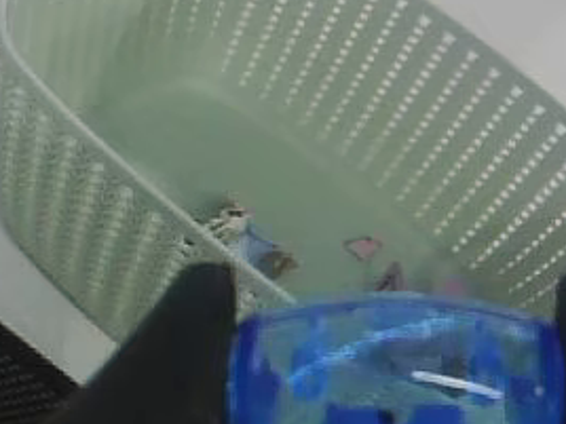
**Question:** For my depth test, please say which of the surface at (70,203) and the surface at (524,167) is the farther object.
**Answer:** Probably the surface at (524,167).

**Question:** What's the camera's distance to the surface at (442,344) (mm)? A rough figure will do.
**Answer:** About 108 millimetres from the camera.

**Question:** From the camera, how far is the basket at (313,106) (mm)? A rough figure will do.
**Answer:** 445 millimetres from the camera.

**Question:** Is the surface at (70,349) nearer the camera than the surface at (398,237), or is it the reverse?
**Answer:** The surface at (70,349).

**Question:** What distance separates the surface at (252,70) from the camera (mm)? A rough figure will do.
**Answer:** Depth: 447 millimetres.

